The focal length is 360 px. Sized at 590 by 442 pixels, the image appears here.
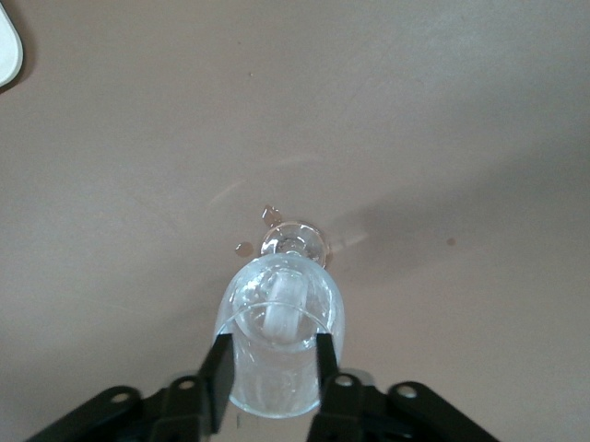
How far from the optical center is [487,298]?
0.367 metres

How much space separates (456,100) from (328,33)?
0.135 m

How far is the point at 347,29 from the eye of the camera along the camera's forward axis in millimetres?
326

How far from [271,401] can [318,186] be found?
223mm

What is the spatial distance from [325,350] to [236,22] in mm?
311

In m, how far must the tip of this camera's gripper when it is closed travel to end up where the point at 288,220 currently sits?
0.208

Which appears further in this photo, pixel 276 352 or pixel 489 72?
pixel 489 72

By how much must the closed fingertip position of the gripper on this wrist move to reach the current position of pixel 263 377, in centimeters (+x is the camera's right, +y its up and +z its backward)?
(-0.6, -1.5, -0.8)

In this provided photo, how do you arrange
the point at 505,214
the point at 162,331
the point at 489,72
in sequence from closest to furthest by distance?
1. the point at 489,72
2. the point at 505,214
3. the point at 162,331

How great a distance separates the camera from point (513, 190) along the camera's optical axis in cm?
34.5

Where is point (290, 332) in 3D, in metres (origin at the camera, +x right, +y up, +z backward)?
(-0.003, -0.054, -0.173)

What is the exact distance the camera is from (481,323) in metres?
0.372

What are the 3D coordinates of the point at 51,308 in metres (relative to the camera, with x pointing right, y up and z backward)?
(-0.275, -0.096, -0.396)

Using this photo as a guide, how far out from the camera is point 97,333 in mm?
399

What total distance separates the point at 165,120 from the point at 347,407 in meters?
0.326

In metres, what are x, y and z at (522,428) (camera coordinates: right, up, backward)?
(0.250, -0.229, -0.393)

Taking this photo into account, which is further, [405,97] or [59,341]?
[59,341]

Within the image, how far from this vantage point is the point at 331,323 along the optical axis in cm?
17.5

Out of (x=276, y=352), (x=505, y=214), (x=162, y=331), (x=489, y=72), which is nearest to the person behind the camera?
(x=276, y=352)

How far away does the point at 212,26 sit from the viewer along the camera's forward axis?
1.089 ft

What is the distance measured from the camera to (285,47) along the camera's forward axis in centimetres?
33.2

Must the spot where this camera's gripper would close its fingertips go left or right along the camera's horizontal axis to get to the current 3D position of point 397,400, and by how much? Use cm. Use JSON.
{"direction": "right", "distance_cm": 4.0}

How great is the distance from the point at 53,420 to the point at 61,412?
0.015 meters

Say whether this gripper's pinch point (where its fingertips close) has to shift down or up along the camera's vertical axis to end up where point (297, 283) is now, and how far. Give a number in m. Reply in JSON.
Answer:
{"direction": "up", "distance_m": 0.029}

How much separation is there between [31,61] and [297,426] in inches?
18.69

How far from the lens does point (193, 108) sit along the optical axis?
347mm

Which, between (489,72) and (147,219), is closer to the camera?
(489,72)
